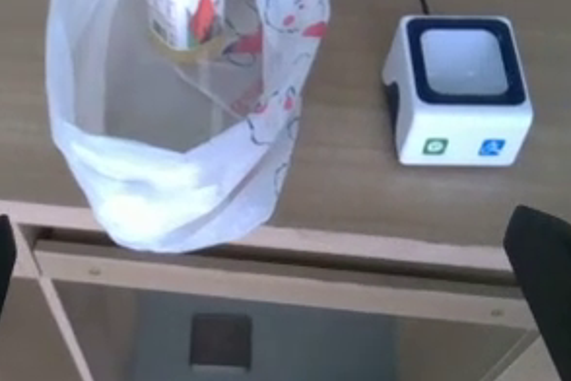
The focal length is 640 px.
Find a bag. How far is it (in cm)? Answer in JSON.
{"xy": [173, 133], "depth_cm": 53.3}
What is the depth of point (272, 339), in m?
1.218
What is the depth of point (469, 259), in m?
0.487
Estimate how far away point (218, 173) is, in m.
0.419
